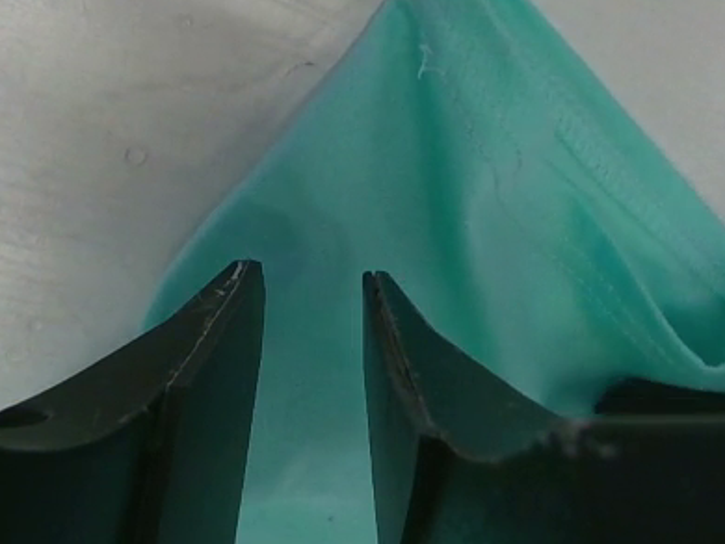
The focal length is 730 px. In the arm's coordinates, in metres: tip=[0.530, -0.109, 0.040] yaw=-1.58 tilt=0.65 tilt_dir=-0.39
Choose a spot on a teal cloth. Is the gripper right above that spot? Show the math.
Teal cloth: pixel (463, 162)
Going straight down, the gripper lands at: (291, 252)
Gap right in the picture ≈ 0.039 m
Gap up in the picture ≈ 0.019 m
Picture right, in the arm's axes = (cos(yaw), sin(yaw)) = (cos(-1.58), sin(-1.58)) = (-0.009, -1.000)
Picture up, in the arm's axes = (-sin(yaw), cos(yaw)) = (1.000, -0.009)
Move = gap right × picture right + gap up × picture up = 0.039 × (-0.009, -1.000) + 0.019 × (1.000, -0.009) = (0.019, -0.039) m
New position = tip + move = (0.530, -0.109) + (0.019, -0.039) = (0.549, -0.148) m
Distance to move = √(0.019² + (-0.039)²) = 0.043 m
Lined up (within 0.02 m)? 0.043 ≥ 0.02, so no
